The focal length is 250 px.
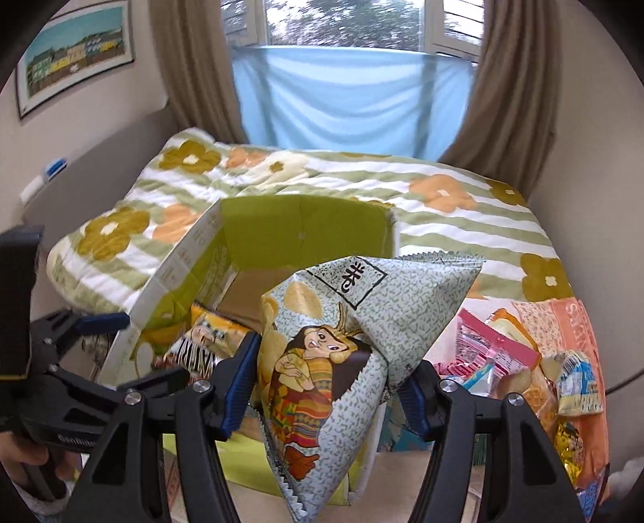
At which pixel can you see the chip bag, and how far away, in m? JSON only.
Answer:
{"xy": [205, 342], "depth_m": 0.226}

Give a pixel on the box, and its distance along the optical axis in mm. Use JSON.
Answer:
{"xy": [306, 229], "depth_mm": 339}

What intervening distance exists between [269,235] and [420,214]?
617mm

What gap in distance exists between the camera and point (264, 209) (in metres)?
0.33

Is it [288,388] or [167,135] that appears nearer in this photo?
[288,388]

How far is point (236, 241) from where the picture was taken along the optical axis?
35.6 centimetres

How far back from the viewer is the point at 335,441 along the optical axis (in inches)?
2.49

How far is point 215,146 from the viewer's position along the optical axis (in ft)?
3.52

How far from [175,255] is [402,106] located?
1364 mm

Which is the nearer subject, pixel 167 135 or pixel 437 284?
pixel 437 284

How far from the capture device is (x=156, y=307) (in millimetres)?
237

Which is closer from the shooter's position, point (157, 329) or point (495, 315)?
point (157, 329)

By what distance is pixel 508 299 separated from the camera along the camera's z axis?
0.54 m

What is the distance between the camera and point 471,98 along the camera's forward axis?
2.581 feet

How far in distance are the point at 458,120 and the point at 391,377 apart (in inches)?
60.16

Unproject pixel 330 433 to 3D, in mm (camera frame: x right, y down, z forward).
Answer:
(2, 48, 64)

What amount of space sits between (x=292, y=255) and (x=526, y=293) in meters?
0.67

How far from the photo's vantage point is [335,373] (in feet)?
0.24

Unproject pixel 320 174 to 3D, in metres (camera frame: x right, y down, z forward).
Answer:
(-0.010, -0.418, 0.982)

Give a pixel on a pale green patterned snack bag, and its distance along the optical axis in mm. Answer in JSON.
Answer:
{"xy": [346, 346], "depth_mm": 81}
